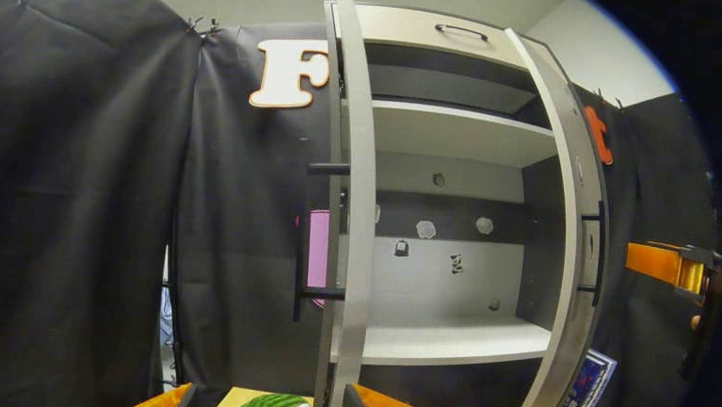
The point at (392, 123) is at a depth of 556 mm.
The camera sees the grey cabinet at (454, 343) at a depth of 470 mm.
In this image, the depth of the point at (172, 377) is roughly 601 mm.
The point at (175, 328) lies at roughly 615 mm from the camera.
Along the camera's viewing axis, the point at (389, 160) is 718 mm out.
